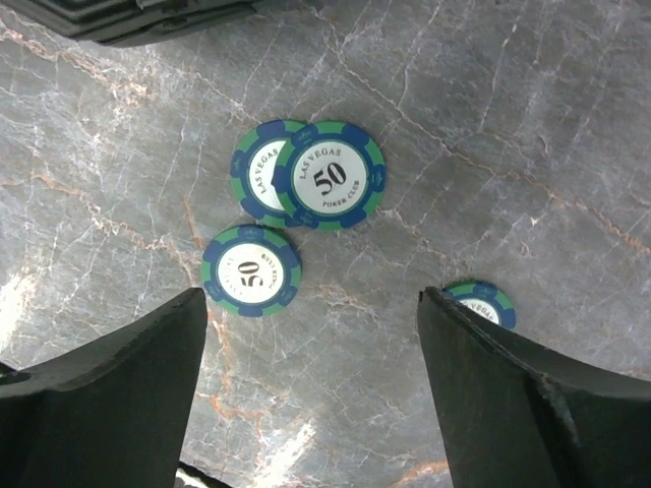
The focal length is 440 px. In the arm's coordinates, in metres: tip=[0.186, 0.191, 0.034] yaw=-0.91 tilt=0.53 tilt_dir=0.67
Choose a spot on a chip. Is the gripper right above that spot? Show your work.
Chip: pixel (250, 261)
Where the gripper would land: (312, 262)
Error right in the image ≈ -0.024 m
Error up in the image ≈ 0.001 m
Image right, in the arm's axes = (cos(yaw), sin(yaw)) = (cos(-0.91), sin(-0.91)) = (0.614, -0.790)
Image up, in the arm's axes = (-sin(yaw), cos(yaw)) = (0.790, 0.614)
Move = error right · image right + error up · image up = -0.024 · (0.614, -0.790) + 0.001 · (0.790, 0.614) = (-0.014, 0.020) m
Goal = tip + move = (0.186, 0.191) + (-0.014, 0.020) = (0.172, 0.211) m
Distance to move = √((-0.014)² + 0.020²) = 0.024 m
Lined up (within 0.02 m)? 0.024 ≥ 0.02, so no
